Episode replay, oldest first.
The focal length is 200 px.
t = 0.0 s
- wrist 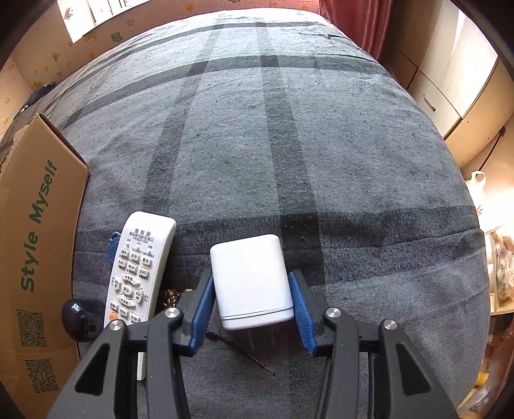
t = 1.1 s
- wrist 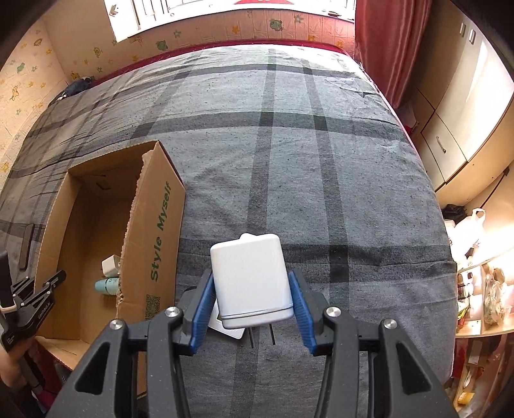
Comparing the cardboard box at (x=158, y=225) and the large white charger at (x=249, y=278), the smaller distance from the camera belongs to the large white charger.
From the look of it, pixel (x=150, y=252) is 197 millimeters from the camera.
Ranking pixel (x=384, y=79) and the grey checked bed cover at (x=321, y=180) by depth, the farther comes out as pixel (x=384, y=79).
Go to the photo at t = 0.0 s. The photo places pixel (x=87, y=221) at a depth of 157 millimeters.
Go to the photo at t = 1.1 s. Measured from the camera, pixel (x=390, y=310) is 208 millimeters away.
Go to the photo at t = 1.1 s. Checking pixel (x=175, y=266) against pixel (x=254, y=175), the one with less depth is pixel (x=175, y=266).
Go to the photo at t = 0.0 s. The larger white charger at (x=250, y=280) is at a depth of 102 millimeters.
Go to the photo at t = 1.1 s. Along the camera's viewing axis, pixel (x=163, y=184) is 232 millimeters out.
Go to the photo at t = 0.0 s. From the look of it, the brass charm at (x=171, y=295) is 132 millimeters from the camera.
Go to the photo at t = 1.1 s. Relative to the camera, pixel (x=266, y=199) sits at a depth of 301 millimeters.
